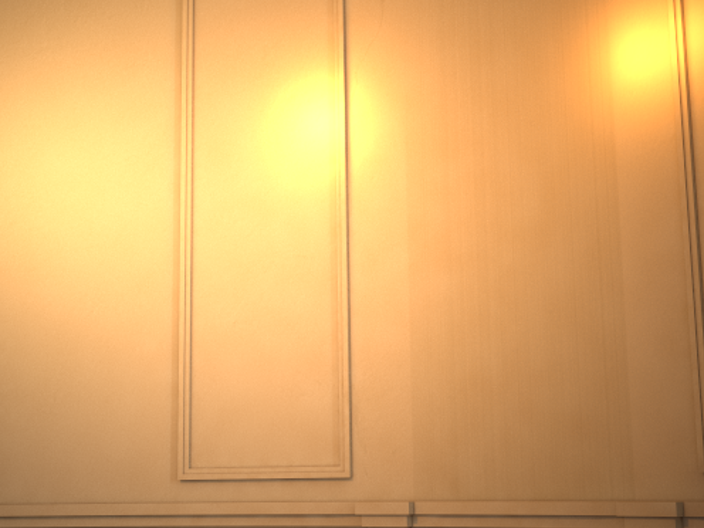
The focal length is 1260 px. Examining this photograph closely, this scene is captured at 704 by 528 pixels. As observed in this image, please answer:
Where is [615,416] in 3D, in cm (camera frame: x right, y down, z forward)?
(84, 49, 406)

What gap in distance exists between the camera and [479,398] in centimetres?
440

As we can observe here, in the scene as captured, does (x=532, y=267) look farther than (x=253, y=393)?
No

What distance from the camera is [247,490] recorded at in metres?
4.76

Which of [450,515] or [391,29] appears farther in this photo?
[391,29]

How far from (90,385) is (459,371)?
4.96 feet

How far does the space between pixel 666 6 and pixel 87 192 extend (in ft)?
7.87

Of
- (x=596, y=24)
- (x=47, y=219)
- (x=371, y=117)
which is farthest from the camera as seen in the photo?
(x=47, y=219)

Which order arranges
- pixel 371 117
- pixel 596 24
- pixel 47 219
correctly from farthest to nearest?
pixel 47 219 > pixel 371 117 > pixel 596 24

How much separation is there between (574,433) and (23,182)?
2.47 metres

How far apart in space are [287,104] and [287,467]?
141cm

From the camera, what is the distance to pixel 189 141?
16.6 ft

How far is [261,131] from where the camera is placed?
16.3 feet

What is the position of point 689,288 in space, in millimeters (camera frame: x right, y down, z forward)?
(1038, 76, 3898)

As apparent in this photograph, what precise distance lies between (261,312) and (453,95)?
1.11 meters

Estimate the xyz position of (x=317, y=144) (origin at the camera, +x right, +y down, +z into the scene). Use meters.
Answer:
(-0.14, -0.47, 4.88)

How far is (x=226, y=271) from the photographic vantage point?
16.2 ft

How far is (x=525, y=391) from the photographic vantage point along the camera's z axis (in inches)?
169

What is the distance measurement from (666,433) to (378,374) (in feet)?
3.70

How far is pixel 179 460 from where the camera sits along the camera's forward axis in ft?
15.9

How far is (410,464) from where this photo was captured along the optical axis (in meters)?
4.51

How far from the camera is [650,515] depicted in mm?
3849

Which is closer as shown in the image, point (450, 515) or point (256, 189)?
point (450, 515)
